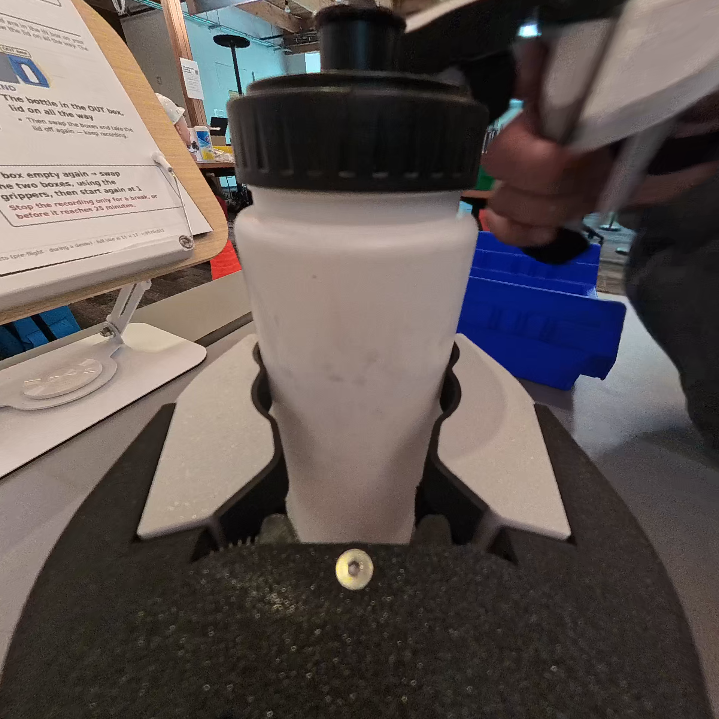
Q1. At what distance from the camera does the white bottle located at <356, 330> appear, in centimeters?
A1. ~7 centimeters

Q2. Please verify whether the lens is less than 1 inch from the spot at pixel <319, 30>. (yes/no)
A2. no

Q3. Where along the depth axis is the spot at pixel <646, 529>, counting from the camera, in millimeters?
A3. ~193 millimeters

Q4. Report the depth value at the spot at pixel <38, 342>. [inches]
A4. ~54 inches

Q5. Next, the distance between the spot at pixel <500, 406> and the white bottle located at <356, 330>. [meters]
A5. ~0.05 meters

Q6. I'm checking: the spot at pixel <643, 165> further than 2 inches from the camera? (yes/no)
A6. yes

